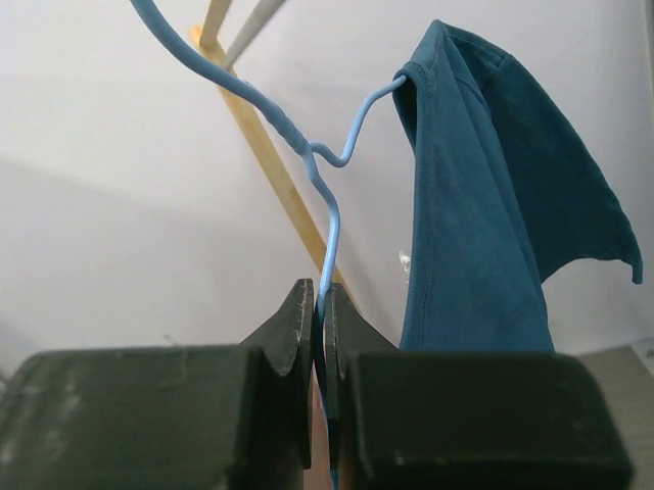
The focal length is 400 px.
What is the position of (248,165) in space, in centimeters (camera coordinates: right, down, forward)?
(-10.8, -10.6, 54.0)

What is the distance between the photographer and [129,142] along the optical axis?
0.546 m

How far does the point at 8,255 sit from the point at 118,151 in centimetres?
31.2

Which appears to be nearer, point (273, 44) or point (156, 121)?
point (273, 44)

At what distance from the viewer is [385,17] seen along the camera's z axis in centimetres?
43.7

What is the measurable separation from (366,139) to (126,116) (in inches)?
12.63

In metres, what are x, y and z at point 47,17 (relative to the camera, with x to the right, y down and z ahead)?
(-0.342, -0.276, 0.482)

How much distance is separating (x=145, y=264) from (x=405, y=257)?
0.411 m

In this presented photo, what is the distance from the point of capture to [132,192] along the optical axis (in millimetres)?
582

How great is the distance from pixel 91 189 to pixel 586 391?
675 millimetres

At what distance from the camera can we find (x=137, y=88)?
1.671 ft

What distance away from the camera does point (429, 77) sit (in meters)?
0.201

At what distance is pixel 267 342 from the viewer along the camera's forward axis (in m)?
0.087

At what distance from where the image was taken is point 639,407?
500 millimetres

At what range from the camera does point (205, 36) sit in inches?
13.68

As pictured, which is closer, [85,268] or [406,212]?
[406,212]

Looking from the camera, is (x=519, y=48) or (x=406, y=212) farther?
(x=406, y=212)

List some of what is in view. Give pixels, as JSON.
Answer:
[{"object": "hanger", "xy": [334, 217]}]
